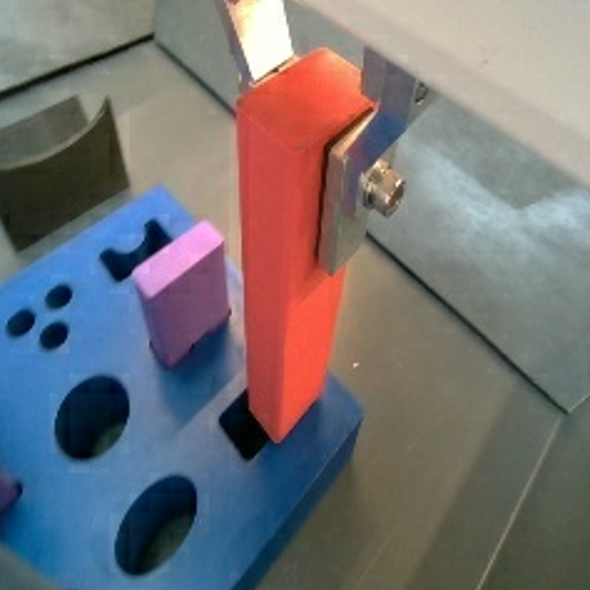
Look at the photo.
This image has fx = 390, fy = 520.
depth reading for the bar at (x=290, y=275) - 14 cm
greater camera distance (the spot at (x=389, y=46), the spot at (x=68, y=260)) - the spot at (x=68, y=260)
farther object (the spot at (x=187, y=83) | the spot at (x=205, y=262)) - the spot at (x=187, y=83)
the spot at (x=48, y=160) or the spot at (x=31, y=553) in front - the spot at (x=31, y=553)
